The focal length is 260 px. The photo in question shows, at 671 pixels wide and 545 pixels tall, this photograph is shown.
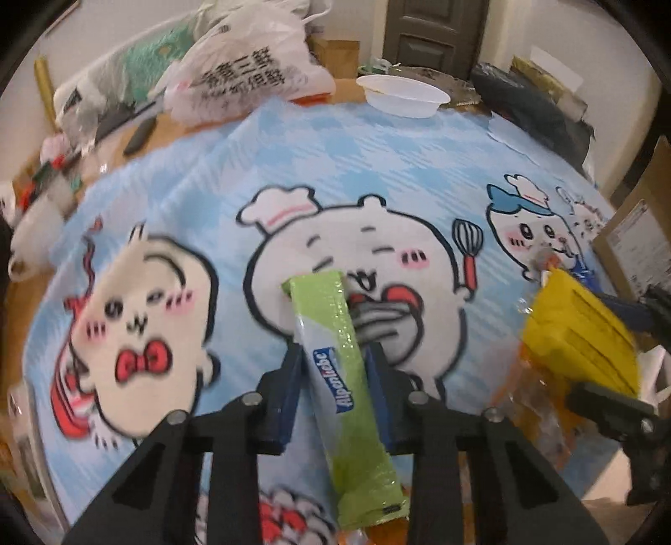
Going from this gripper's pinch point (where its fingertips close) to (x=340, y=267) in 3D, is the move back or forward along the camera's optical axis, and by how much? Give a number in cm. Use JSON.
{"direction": "forward", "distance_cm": 3.0}

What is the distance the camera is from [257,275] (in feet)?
0.511

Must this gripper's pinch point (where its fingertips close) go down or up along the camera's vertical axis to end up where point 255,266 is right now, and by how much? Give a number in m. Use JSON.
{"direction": "up", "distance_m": 0.046}

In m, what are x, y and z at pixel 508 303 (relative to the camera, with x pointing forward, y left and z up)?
(0.150, -0.121, -0.013)

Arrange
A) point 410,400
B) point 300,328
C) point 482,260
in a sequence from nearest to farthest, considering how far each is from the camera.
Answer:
1. point 410,400
2. point 300,328
3. point 482,260

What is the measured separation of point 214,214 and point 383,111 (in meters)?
0.279

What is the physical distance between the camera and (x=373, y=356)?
0.353ft

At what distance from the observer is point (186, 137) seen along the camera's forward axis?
0.269 m

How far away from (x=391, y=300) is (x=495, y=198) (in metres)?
0.169

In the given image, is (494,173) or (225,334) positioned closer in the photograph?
(225,334)

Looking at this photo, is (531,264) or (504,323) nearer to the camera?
(504,323)

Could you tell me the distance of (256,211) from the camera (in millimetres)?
185

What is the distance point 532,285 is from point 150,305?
0.915ft

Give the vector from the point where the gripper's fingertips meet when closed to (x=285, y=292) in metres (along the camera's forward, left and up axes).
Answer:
(0.019, 0.029, 0.030)

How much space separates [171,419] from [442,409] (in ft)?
0.283

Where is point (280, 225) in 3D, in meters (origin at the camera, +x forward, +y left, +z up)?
(0.178, 0.039, 0.042)

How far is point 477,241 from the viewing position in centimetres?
17.7

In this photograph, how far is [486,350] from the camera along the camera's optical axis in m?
0.133

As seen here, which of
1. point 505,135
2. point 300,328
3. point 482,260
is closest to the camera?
point 300,328

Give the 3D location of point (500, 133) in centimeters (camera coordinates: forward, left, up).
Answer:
(30.5, -27.4, 24.9)

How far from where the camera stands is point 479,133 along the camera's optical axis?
0.973 ft

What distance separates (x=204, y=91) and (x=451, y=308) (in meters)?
0.359

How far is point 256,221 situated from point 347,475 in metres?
0.169

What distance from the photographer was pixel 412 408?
7.2 centimetres

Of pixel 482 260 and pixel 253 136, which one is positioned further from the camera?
pixel 253 136

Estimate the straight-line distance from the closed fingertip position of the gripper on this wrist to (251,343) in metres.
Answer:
0.045

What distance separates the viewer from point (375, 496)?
8.0cm
